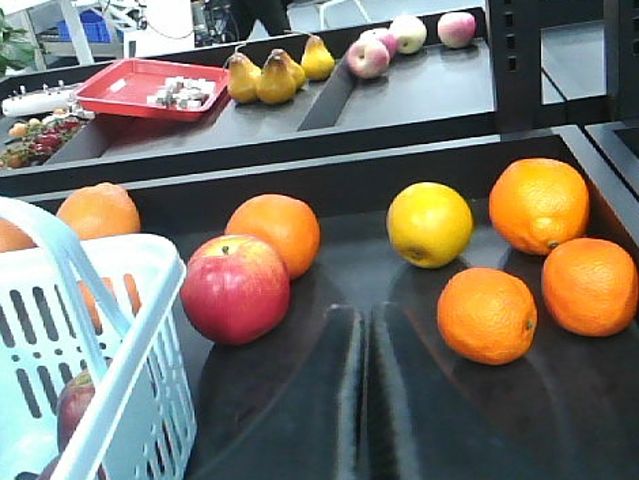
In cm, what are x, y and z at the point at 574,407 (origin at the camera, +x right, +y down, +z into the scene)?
(17.7, 11.6, 47.2)

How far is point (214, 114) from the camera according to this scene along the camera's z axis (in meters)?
1.277

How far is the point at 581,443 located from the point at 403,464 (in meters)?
0.418

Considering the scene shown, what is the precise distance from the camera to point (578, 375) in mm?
497

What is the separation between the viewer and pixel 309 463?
72mm

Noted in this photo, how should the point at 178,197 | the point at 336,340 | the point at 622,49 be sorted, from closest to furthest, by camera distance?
the point at 336,340 < the point at 622,49 < the point at 178,197

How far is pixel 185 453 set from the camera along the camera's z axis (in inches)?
19.28

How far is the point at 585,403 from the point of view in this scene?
0.473 metres

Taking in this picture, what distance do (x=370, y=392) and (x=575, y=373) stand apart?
17.36 inches

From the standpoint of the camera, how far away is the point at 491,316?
49.1 cm

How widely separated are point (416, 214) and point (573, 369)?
20.0 cm

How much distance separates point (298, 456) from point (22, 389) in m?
0.517

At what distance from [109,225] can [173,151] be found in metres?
0.182

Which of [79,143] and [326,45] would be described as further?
[326,45]

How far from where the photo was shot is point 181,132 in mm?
1214

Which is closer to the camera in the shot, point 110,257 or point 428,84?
point 110,257

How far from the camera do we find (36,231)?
32.6 centimetres

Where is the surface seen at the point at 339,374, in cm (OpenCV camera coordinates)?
(0.3, 1.8, 9.2)

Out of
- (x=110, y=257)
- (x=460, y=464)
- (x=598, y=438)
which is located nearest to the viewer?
(x=460, y=464)

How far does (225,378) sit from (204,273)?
88 mm

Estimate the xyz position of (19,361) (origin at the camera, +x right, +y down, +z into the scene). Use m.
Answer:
(-0.220, 0.088, 0.524)

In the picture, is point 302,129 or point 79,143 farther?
point 79,143

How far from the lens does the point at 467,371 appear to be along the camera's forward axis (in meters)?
0.523
